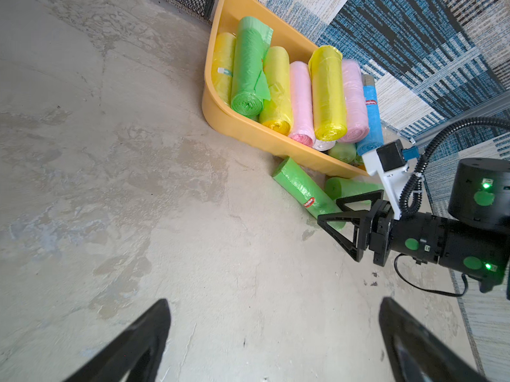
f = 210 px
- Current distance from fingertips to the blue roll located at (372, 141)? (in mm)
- 326 mm
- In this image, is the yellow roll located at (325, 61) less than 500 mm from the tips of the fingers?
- yes
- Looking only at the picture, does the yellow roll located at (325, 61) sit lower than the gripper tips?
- no
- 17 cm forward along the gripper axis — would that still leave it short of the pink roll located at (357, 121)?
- yes
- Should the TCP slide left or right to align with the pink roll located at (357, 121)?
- right
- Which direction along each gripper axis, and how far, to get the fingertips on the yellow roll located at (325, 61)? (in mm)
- right by 76 mm / up by 99 mm / forward by 311 mm
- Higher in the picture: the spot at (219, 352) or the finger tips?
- the finger tips
